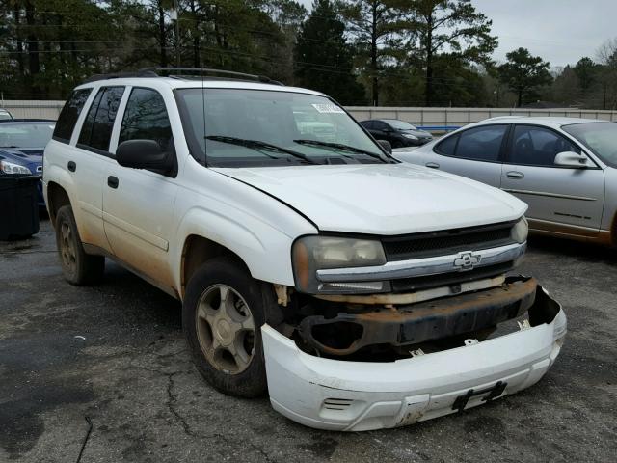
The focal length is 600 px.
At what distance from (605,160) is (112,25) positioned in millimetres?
48119

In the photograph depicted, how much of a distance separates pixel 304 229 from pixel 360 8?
55.7m

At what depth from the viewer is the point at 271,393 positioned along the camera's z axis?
2842mm

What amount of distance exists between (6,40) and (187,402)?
173 ft

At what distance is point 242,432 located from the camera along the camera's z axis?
2.94 m

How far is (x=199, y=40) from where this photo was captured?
5097 cm

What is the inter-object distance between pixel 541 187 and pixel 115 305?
4.68m

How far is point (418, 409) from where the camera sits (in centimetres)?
268

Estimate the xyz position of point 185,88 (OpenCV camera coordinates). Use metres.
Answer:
(-0.82, -0.96, 4.03)

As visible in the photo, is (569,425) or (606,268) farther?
(606,268)

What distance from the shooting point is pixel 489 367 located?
2799 mm

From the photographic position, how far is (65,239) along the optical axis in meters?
5.54

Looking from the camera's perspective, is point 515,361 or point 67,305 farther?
point 67,305

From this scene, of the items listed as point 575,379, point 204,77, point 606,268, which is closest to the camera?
point 575,379

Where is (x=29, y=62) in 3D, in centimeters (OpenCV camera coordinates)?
(-2296, -1392, 4944)

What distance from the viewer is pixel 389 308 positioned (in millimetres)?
2775

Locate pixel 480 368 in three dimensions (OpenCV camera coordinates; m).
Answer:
(0.79, 0.63, 2.78)

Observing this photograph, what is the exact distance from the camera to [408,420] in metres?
2.73

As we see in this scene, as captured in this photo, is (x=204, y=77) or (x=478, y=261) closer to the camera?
(x=478, y=261)

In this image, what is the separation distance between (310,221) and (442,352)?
33.9 inches

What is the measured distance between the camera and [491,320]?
9.90 ft

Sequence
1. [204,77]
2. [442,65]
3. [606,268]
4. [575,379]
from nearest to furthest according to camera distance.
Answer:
[575,379]
[204,77]
[606,268]
[442,65]

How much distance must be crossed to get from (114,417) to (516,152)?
5623 mm
